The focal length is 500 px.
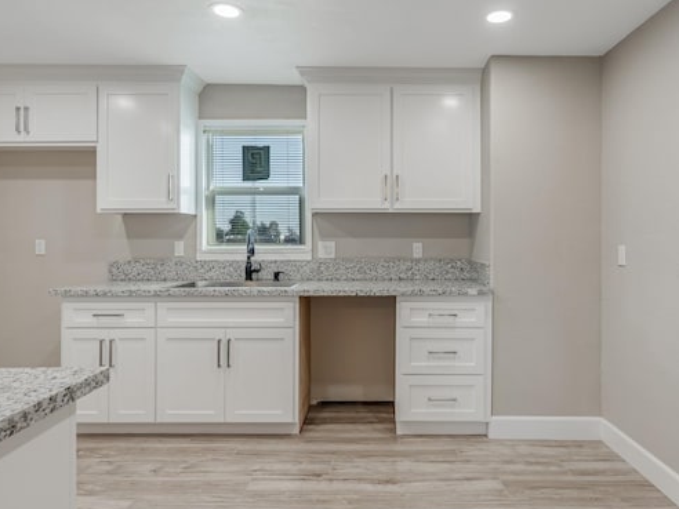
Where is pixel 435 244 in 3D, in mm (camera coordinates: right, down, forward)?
(720, -74, 3645)

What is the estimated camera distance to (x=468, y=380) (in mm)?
3035

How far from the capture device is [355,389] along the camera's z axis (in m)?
3.76

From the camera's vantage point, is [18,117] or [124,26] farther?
[18,117]

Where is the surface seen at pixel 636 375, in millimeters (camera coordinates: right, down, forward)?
(1610, 657, 2584)

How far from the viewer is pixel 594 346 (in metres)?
2.97

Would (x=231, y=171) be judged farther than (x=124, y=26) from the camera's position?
Yes

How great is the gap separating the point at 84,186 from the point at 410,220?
243 cm

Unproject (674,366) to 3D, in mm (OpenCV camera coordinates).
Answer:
(1595, 532, 2260)

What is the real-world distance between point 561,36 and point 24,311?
13.5 feet

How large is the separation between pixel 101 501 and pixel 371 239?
2.23 metres

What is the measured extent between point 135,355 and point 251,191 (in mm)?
1425

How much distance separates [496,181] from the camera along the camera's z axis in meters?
3.00

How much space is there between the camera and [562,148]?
296 cm

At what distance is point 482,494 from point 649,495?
2.64 feet

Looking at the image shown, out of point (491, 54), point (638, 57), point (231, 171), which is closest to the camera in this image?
point (638, 57)

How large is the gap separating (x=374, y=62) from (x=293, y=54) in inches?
20.7

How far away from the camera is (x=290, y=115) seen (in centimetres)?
377

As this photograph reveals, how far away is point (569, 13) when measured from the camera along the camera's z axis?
240cm

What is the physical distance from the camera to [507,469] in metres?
2.63

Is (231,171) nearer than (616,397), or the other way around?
(616,397)

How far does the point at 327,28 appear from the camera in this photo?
2.70 metres

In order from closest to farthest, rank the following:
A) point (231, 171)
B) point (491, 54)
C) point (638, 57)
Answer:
point (638, 57) → point (491, 54) → point (231, 171)
